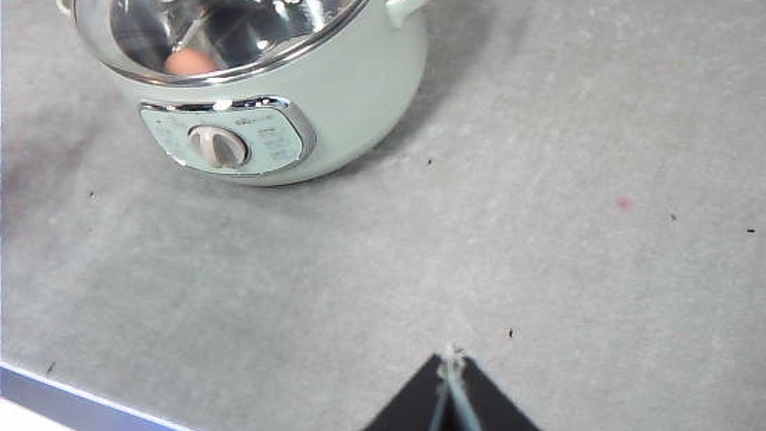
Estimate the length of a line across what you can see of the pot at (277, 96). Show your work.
Actual size ≈ 24.0 cm
Edge pixels: (91, 50), (427, 50)
Apparent size = 427 − 91 = 336 px
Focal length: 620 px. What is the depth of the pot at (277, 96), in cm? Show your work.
Distance from the camera = focal length × actual size ÷ apparent size = 620 × 24.0 ÷ 336 = 44.3 cm
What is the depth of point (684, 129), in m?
0.49
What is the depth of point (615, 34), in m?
0.55
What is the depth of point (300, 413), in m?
0.43
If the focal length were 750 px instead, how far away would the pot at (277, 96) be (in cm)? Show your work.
Distance from the camera = focal length × actual size ÷ apparent size = 750 × 24.0 ÷ 336 = 53.6 cm
